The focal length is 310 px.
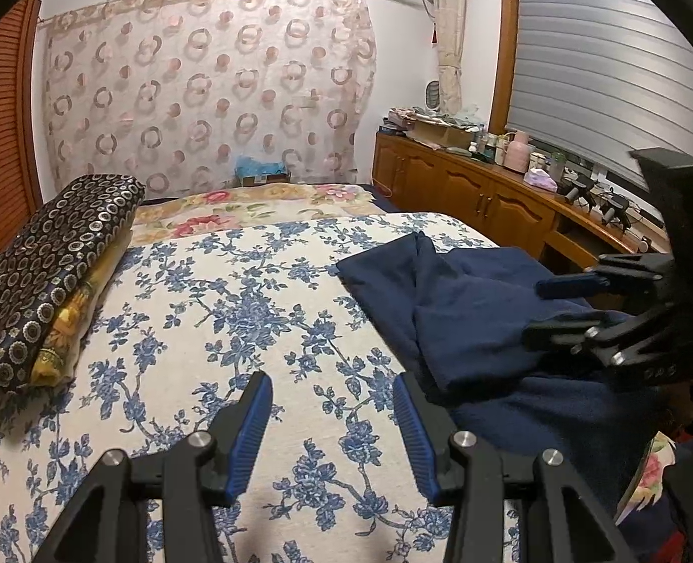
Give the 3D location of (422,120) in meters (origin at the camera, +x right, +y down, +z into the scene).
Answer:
(0.479, -1.006, 1.694)

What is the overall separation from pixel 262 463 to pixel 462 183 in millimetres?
1694

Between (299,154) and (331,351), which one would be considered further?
(299,154)

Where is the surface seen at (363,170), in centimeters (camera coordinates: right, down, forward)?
(13.8, -89.3, 236.9)

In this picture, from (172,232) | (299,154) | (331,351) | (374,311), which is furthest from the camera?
(299,154)

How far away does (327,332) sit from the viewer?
264mm

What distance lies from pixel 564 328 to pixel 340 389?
0.534ft

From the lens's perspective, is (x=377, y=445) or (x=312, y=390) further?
(x=312, y=390)

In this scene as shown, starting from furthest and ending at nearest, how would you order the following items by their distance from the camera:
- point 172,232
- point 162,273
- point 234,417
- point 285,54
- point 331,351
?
point 285,54
point 172,232
point 162,273
point 331,351
point 234,417

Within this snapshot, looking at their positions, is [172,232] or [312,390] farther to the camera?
[172,232]

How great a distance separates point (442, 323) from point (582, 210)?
1.347 meters

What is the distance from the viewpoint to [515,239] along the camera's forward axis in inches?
51.08

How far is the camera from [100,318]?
238mm

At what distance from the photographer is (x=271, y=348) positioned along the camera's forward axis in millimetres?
241

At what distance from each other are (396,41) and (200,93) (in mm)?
1498

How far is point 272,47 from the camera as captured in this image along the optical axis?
1573 mm

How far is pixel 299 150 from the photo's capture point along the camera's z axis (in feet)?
6.734

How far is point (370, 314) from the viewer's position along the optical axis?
282mm

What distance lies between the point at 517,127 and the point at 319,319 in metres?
2.030

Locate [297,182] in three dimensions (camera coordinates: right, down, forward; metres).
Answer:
(-0.355, -0.728, 2.161)

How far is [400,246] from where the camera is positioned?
342 millimetres

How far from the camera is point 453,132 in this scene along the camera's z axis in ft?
5.266

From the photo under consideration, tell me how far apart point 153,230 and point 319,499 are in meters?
1.218
